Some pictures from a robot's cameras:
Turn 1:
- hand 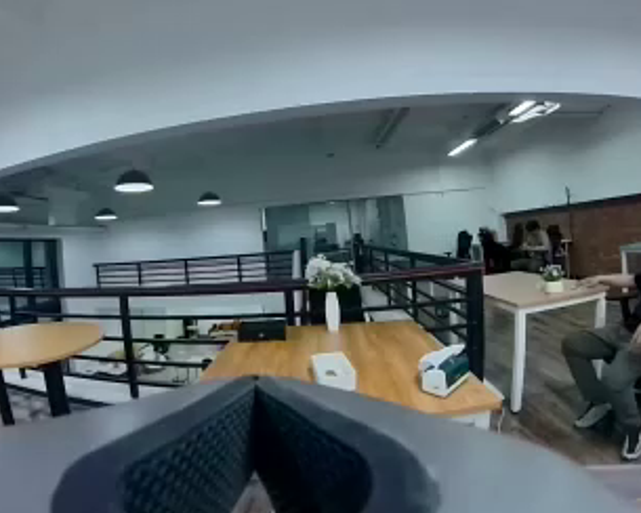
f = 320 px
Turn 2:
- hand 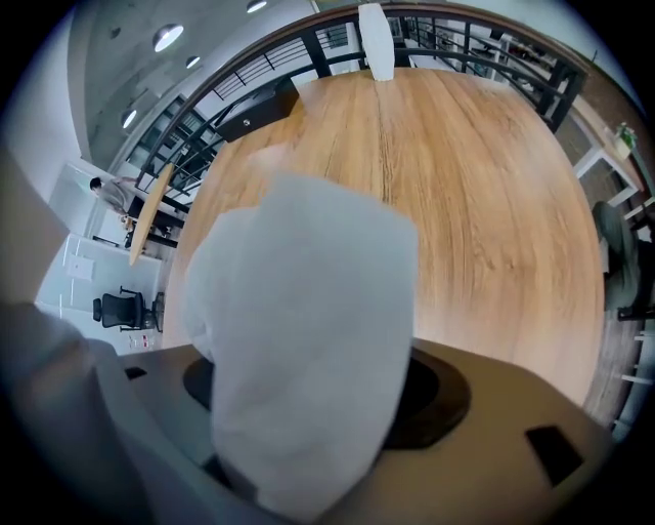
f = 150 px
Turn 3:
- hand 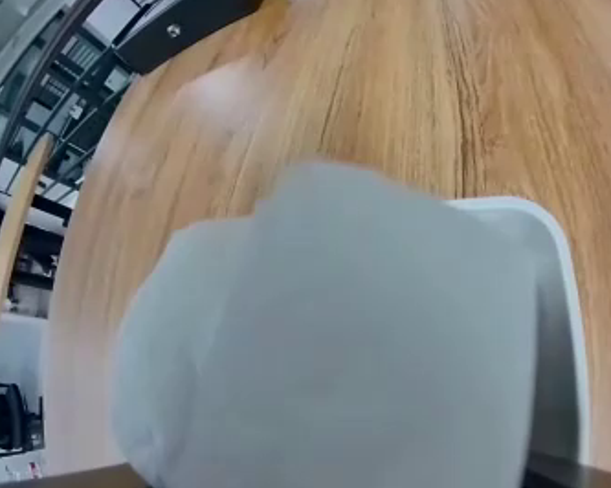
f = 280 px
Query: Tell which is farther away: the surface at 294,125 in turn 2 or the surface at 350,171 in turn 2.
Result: surface at 294,125 in turn 2
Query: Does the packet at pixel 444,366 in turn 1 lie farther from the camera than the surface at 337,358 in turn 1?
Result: no
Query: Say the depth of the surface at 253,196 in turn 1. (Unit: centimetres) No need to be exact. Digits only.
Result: 701
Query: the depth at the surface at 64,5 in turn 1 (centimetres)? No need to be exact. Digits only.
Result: 177
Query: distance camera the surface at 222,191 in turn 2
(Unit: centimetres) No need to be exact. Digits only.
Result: 32
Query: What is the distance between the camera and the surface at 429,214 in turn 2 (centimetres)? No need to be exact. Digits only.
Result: 16
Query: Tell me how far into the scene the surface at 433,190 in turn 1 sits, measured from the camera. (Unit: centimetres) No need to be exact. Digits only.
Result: 702
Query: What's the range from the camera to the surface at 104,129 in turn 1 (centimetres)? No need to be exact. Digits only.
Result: 196
